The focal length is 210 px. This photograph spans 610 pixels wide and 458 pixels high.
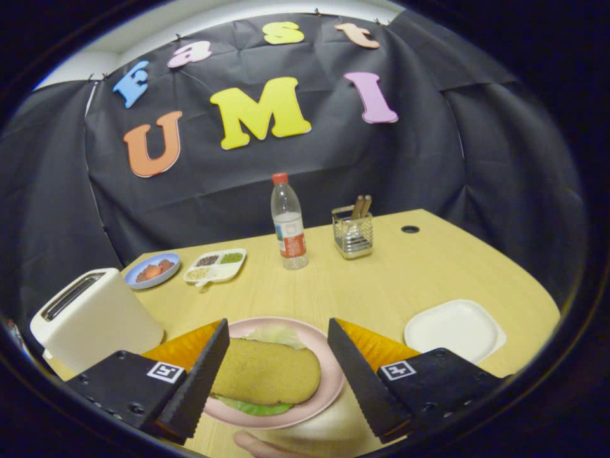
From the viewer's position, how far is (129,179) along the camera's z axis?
63.8 cm

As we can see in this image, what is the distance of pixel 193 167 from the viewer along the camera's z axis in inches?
27.19

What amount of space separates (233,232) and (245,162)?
0.32 metres

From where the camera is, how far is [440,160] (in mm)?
712

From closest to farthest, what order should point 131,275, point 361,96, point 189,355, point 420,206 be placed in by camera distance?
point 189,355
point 131,275
point 361,96
point 420,206

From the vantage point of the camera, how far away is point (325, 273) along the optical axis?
1.398 feet

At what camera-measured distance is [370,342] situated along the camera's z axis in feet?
0.33

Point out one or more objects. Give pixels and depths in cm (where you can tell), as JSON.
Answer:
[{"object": "leafy greens", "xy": [257, 407]}, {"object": "wooden table", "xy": [380, 287], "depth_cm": 34.9}, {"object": "water bottle", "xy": [288, 223]}, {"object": "pink plate", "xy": [332, 375], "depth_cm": 16.8}, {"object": "divided dish", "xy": [215, 264], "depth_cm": 48.8}, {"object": "wire holder", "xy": [352, 235]}]

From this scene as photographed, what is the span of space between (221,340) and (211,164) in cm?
76.2

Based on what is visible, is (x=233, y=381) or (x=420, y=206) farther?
(x=420, y=206)

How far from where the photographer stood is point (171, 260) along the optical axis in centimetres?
53.7

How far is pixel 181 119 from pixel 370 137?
783 mm

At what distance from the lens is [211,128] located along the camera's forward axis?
65.5 cm

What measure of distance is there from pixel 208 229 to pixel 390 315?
2.423 feet

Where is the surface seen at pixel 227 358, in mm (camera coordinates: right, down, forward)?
(-80, 164, 169)

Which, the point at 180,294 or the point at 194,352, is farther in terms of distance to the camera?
the point at 180,294

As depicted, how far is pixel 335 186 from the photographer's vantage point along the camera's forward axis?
0.76 metres

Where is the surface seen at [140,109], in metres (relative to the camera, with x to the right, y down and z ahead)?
(-0.757, -0.674, 0.551)
